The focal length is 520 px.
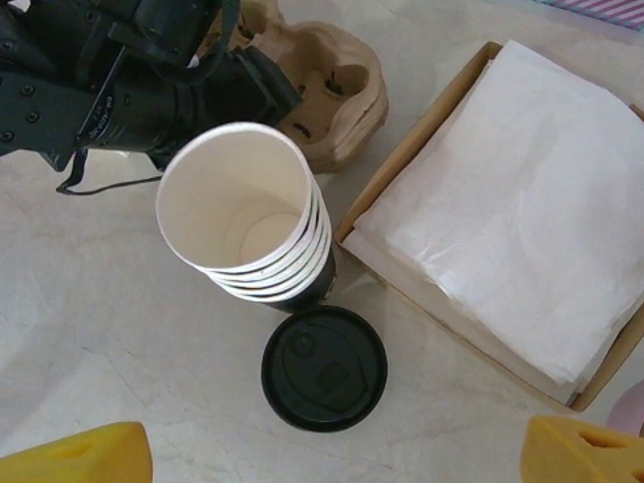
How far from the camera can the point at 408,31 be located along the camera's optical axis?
0.518 m

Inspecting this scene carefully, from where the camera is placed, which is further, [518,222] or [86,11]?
[518,222]

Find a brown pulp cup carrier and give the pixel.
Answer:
[329,77]

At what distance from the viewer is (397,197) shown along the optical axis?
416mm

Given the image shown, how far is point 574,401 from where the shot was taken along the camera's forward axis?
1.150ft

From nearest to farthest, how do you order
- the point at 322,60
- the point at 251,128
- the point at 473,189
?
the point at 251,128
the point at 473,189
the point at 322,60

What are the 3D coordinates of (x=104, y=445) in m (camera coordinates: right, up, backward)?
(-0.034, -0.031, -0.080)

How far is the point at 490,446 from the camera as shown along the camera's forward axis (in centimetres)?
38.1

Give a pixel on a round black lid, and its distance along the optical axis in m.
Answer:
(325, 368), 0.354 m

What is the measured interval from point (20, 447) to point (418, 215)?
394 mm

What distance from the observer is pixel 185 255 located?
0.956ft

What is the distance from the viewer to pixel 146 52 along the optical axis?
0.848 feet

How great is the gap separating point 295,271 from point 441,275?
118mm

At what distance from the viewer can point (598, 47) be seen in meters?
0.476

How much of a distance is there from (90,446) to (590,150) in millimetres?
395

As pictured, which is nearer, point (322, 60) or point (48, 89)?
point (48, 89)

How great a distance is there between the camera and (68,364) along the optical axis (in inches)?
18.33

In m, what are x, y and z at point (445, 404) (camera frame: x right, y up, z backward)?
(0.095, -0.125, -0.397)

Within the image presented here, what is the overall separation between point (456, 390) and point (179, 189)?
10.00 inches
